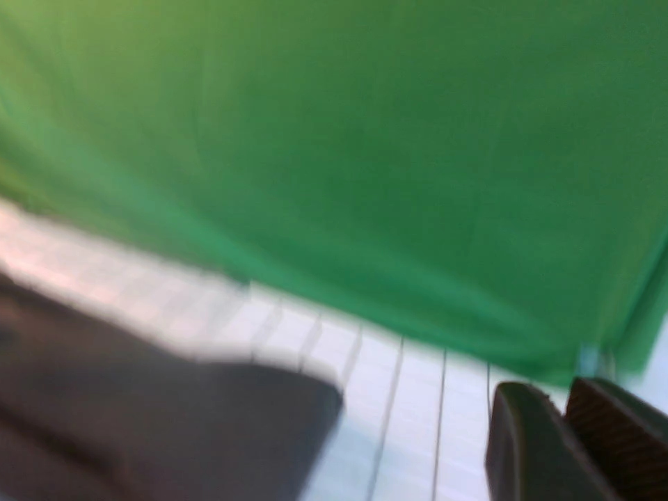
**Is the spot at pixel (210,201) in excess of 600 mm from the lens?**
Yes

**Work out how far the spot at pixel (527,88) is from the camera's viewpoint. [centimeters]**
About 60.3 cm

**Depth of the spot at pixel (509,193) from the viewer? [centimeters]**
About 64.4 cm

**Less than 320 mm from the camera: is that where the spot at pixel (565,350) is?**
No

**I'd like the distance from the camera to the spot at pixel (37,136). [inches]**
About 29.4 in

